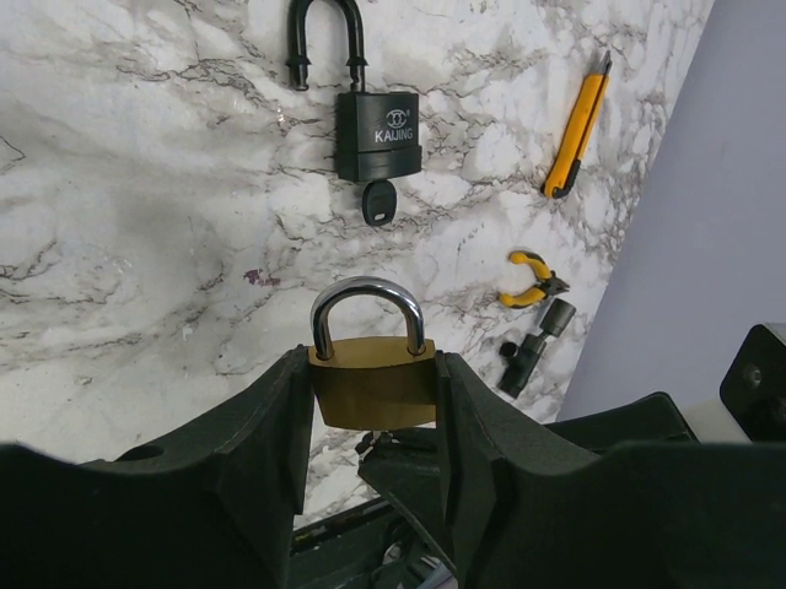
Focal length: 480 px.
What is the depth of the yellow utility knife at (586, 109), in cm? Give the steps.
True size ~ 15.4 cm
Edge pixels: (553, 198), (608, 51)
Size in the image = sqrt((608 - 553)**2 + (198 - 51)**2) = 157 px
Depth = focal length * true size / size in the image = 480 * 15.4 / 157 = 47.1 cm
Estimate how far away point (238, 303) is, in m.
0.277
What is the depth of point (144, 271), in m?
0.232
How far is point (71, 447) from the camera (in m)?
0.236
